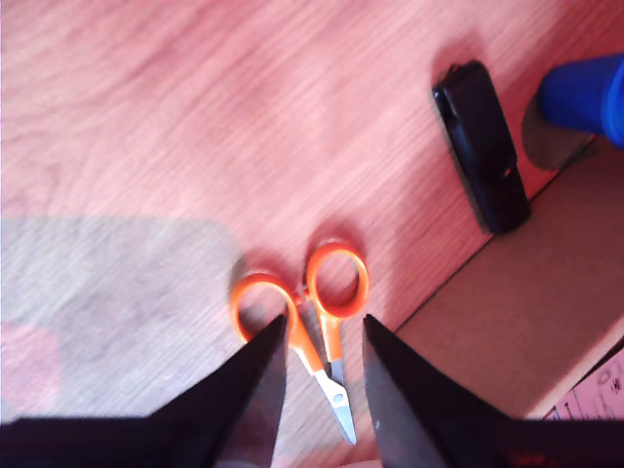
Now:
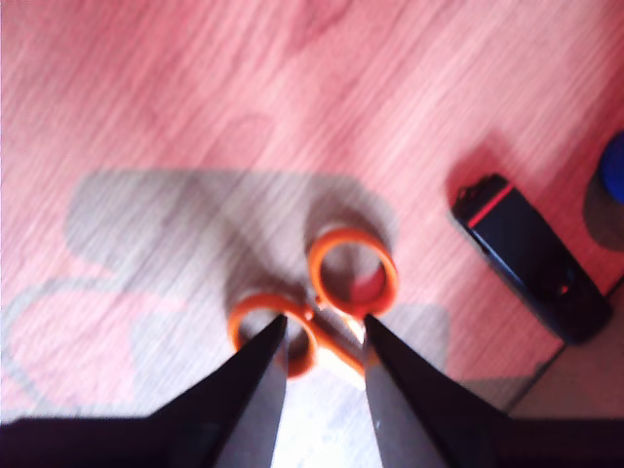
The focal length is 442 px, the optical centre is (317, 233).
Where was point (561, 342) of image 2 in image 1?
[486, 237]
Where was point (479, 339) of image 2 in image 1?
[427, 217]
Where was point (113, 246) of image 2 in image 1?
[149, 17]
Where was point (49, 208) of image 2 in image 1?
out of view
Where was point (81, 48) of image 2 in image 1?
out of view
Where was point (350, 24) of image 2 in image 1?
out of view
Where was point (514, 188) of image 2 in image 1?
[485, 73]
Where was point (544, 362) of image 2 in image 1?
[471, 253]
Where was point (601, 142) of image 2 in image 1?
[543, 70]
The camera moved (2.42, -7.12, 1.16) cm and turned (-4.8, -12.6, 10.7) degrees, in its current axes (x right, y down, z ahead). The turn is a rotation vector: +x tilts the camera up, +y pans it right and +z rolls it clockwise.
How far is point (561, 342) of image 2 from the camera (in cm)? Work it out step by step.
Same point in image 1: (486, 237)
Lens distortion: small
With the camera's turn undone = (486, 237) rotated by (4.8, 12.6, -10.7) degrees = (605, 153)
Parallax in y = 153 - 342 = -189 px
Pixels from centre = 153 - 233 = -80 px
Depth = (focal length · move down - pixels from centre · move ahead) / parallax = (442 · (-7.12) - (-80) · 1.16) / (-189) = (-3147.04 - (-92.8)) / (-189) = -3054.24 / (-189) = 16.2 cm
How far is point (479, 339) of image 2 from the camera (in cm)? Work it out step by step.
Same point in image 1: (427, 217)
Lens distortion: small
With the camera's turn undone = (427, 217) rotated by (4.8, 12.6, -10.7) degrees = (530, 145)
Parallax in y = 145 - 339 = -194 px
Pixels from centre = 145 - 233 = -88 px
Depth = (focal length · move down - pixels from centre · move ahead) / parallax = (442 · (-7.12) - (-88) · 1.16) / (-194) = (-3147.04 - (-102.08)) / (-194) = -3044.96 / (-194) = 15.7 cm
